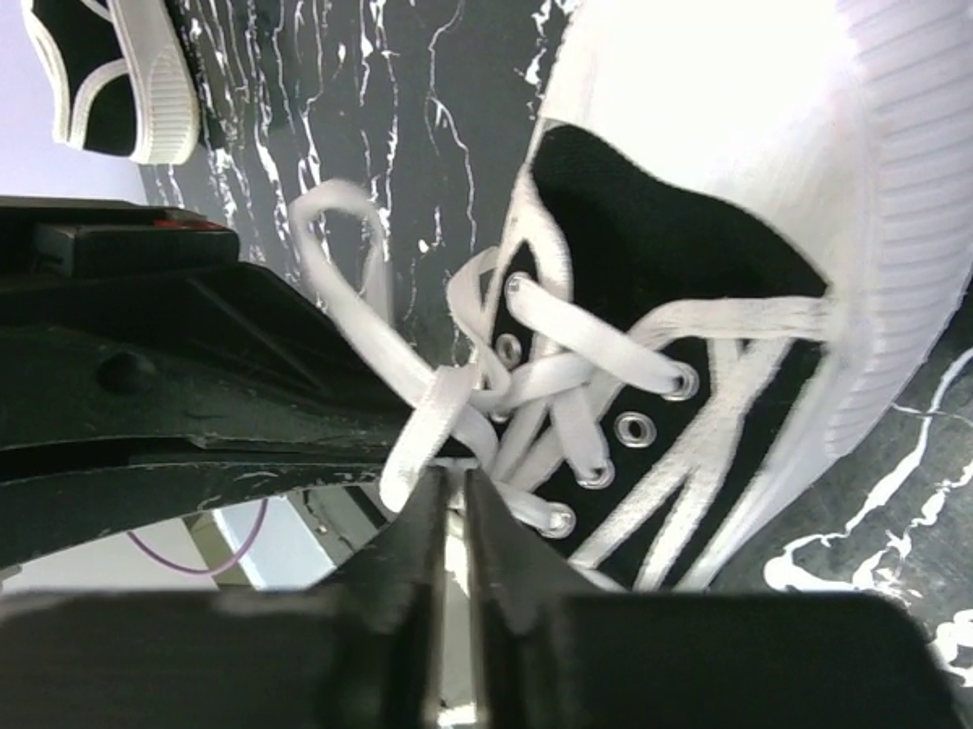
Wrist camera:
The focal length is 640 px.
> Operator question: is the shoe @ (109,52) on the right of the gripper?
No.
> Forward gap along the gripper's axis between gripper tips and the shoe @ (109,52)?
Around 33.3 cm to go.
